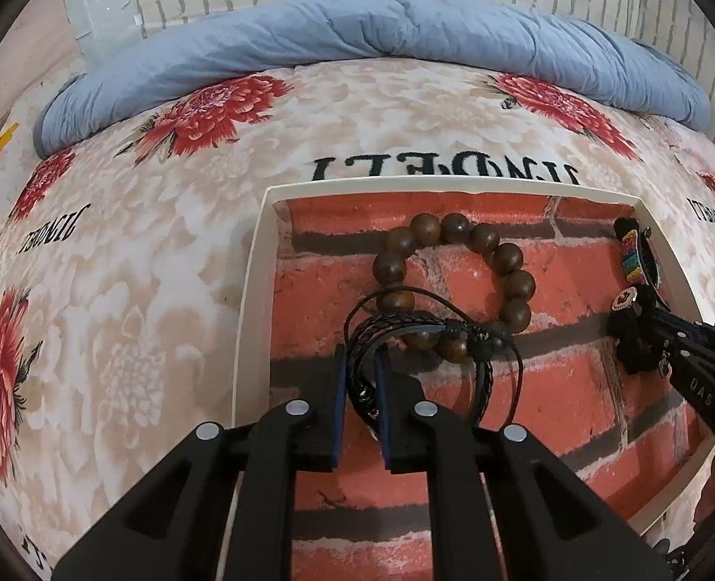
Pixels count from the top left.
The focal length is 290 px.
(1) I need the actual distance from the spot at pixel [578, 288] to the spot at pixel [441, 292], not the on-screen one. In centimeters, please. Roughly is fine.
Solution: ~10 cm
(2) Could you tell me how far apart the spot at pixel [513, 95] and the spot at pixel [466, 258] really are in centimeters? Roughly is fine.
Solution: ~37 cm
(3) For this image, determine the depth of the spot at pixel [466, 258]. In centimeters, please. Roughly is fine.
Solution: ~17 cm
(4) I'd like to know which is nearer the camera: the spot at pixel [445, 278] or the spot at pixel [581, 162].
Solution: The spot at pixel [445, 278]
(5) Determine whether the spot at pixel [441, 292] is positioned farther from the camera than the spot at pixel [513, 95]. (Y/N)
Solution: N
